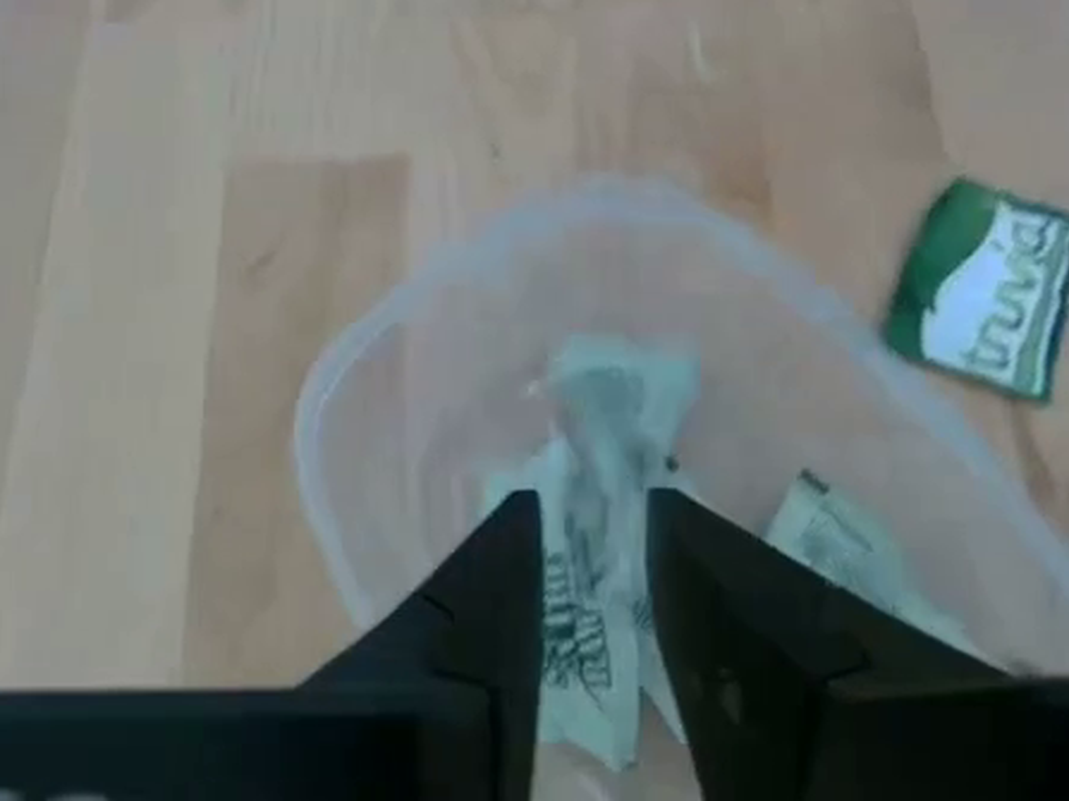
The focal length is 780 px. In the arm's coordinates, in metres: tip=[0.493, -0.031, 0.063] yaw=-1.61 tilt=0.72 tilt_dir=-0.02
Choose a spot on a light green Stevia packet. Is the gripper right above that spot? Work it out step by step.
Light green Stevia packet: pixel (984, 285)
Going straight down, the gripper lands at: (569, 567)
Gap right in the picture ≈ 0.099 m
Gap up in the picture ≈ 0.064 m
Picture right, in the arm's axes = (cos(yaw), sin(yaw)) = (cos(-1.61), sin(-1.61)) = (-0.039, -0.999)
Picture up, in the arm's axes = (-sin(yaw), cos(yaw)) = (0.999, -0.039)
Move = gap right * picture right + gap up * picture up = 0.099 * (-0.039, -0.999) + 0.064 * (0.999, -0.039) = (0.060, -0.101) m
New position = tip + move = (0.493, -0.031) + (0.060, -0.101) = (0.553, -0.132) m
Distance to move = sqrt(0.060^2 + (-0.101)^2) = 0.117 m
Lined up (within 0.02 m)? 0.117 >= 0.02, so no
